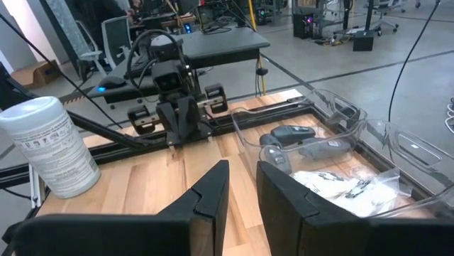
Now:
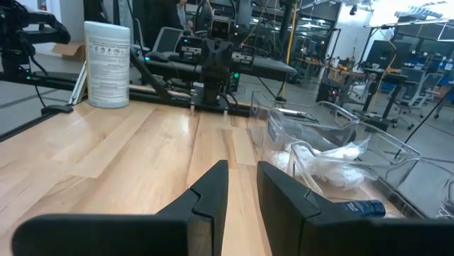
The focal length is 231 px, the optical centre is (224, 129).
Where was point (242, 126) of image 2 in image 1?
[233, 149]
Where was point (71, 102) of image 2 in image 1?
[34, 204]
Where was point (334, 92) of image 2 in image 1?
[309, 20]
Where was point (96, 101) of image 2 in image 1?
[62, 194]
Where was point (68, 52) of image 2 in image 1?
[26, 79]
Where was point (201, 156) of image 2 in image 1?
hidden
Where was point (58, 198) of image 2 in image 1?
out of view
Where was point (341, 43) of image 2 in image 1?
out of view
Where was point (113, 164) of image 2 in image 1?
out of view
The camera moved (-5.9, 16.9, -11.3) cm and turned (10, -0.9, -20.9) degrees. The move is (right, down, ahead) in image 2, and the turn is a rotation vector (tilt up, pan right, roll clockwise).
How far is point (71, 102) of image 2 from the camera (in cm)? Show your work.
Match in image 1: (34, 204)
Lens distortion: small
With the camera's turn undone = (34, 204) rotated by (-10, 0.9, 20.9) degrees = (9, 172)
Parallax in y = 172 − 102 = 70 px
Pixels from centre = 172 − 129 = 43 px
Depth = (focal length × move down − pixels from centre × move ahead) ÷ parallax = (231 × 16.9 − 43 × (-11.3)) ÷ 70 = (3903.9 − (-485.9)) ÷ 70 = 4389.8 ÷ 70 = 62.7 cm
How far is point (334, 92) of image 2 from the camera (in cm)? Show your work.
Match in image 1: (309, 20)
Lens distortion: small
With the camera's turn undone = (309, 20) rotated by (-10, 0.9, 20.9) degrees = (333, 100)
Parallax in y = 100 − 92 = 8 px, too small to triangulate
Depth by eye ≈ 507.8 cm
